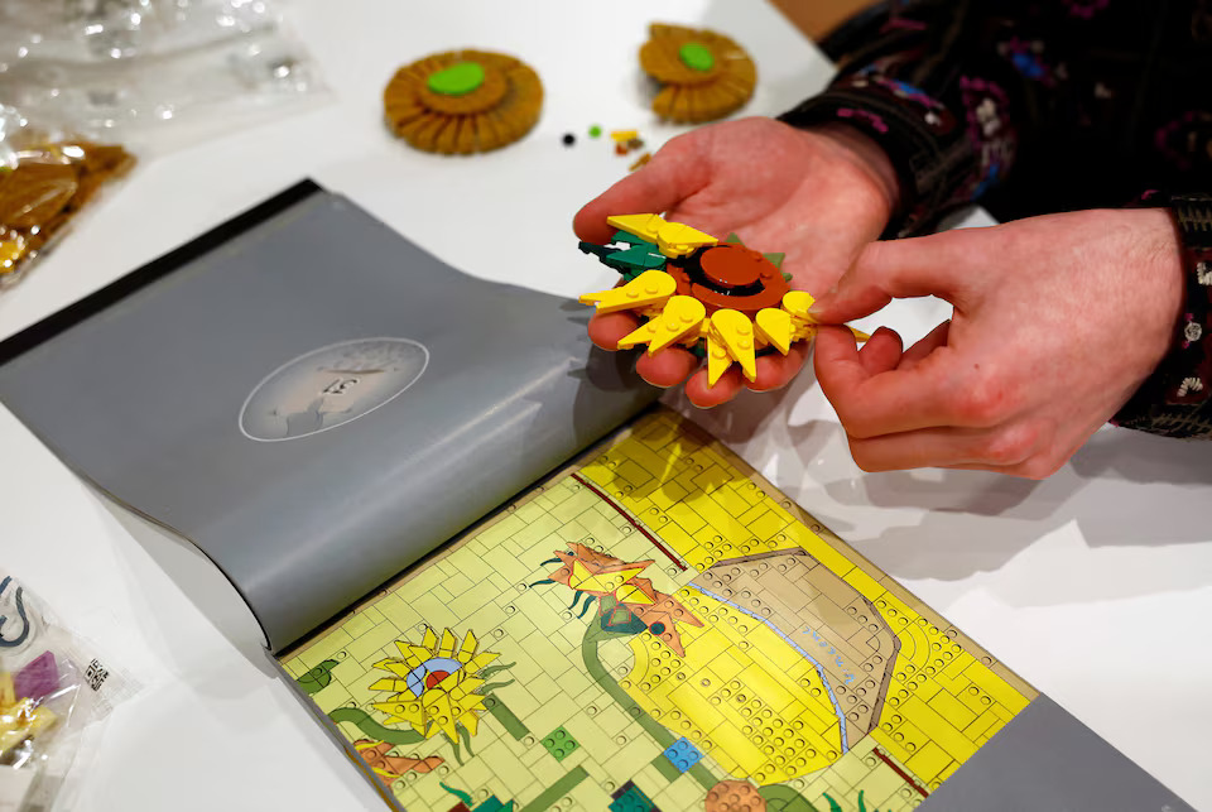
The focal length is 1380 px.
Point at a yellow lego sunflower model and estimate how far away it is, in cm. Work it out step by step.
Pixel: (700, 293)
Edge pixels: (581, 245), (864, 339)
Size in the image = √((864 - 581)² + (339 - 245)²) = 298 px
True size ≈ 10.1 cm
Depth = focal length × true size / size in the image = 1380 × 10.1 / 298 = 46.8 cm
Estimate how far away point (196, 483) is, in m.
0.470
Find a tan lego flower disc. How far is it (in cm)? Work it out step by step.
Pixel: (463, 101)
Edge pixels: (384, 106), (542, 96)
Size in the image = √((542 - 384)² + (106 - 96)²) = 158 px
True size ≈ 7.2 cm
Depth = focal length × true size / size in the image = 1380 × 7.2 / 158 = 62.9 cm
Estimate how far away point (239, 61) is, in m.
0.657
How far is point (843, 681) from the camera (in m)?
0.441
